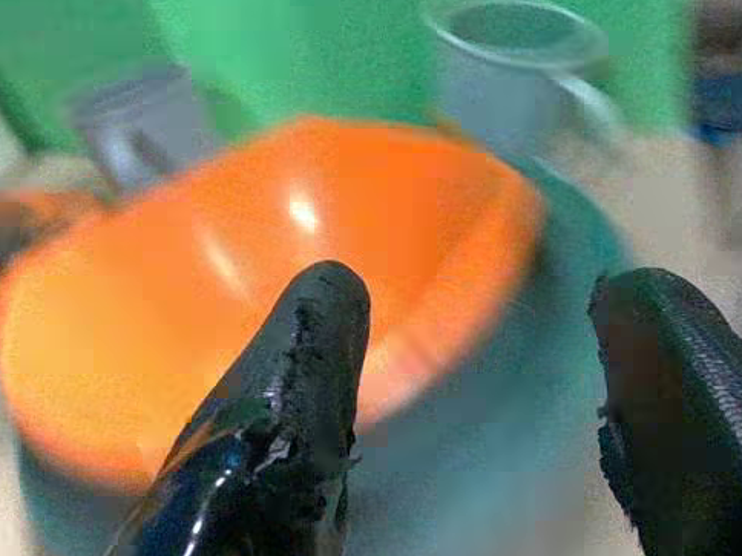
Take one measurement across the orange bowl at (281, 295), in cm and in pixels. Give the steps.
Physical span ≈ 18.4 cm
Opposite edges: (15, 420), (524, 181)
Span in pixels = √((524 - 15)² + (420 - 181)²) = 562 px
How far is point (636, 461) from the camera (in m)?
0.080
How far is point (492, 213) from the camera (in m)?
0.223
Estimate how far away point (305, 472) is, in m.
0.064
